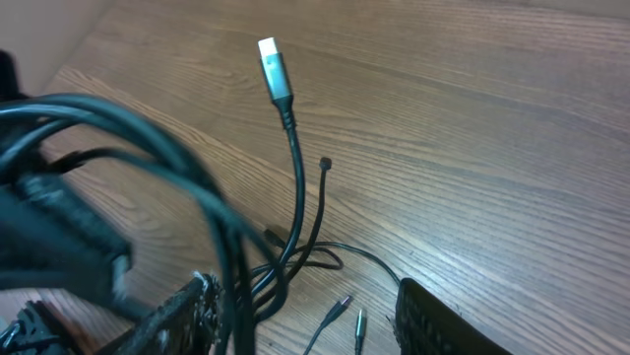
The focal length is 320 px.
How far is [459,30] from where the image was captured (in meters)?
0.473

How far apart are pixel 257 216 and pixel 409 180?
0.215m

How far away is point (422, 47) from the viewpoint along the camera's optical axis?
0.480 m

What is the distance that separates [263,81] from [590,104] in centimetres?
45.8

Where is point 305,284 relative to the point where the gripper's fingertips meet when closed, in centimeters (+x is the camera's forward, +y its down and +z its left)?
(30.8, 10.2, 0.8)

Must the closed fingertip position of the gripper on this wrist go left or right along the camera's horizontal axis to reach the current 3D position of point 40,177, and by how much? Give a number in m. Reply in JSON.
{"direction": "left", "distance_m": 0.087}

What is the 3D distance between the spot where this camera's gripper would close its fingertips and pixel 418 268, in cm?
31.2

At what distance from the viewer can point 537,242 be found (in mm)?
346

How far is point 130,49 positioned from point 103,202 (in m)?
0.357

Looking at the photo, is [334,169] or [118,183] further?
[118,183]

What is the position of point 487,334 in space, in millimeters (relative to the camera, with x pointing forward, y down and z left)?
(330, 165, -183)

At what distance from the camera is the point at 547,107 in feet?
1.293

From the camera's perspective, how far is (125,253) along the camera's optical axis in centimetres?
10.5

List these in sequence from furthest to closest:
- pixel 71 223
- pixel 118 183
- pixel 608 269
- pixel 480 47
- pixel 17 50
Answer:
pixel 17 50
pixel 118 183
pixel 480 47
pixel 608 269
pixel 71 223

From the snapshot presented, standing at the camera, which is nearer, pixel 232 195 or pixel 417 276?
pixel 417 276

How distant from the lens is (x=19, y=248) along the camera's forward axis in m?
0.103

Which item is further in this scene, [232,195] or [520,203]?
[232,195]

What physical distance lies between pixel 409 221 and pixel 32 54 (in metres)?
0.904

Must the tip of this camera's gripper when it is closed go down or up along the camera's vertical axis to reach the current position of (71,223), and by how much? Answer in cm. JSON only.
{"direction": "up", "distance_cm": 2.0}

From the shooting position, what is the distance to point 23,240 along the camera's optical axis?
3.70 inches

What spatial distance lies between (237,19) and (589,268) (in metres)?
0.666

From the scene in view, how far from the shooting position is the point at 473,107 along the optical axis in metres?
0.422

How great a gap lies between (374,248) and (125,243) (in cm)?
32.7

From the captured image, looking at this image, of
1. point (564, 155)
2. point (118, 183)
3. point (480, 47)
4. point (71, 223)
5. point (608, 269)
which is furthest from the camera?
point (118, 183)

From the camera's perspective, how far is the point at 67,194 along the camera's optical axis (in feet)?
0.340

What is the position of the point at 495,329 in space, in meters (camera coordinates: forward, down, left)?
(0.329, 0.160, -0.191)

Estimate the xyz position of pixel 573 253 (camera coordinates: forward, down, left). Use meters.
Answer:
(0.333, 0.082, -0.275)
